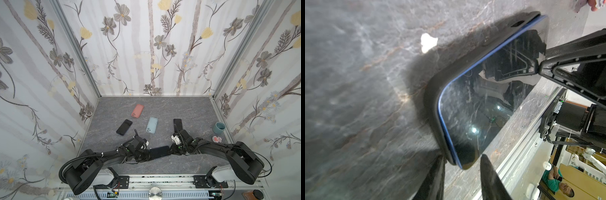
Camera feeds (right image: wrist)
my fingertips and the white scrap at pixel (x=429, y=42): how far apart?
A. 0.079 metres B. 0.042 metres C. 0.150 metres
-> A
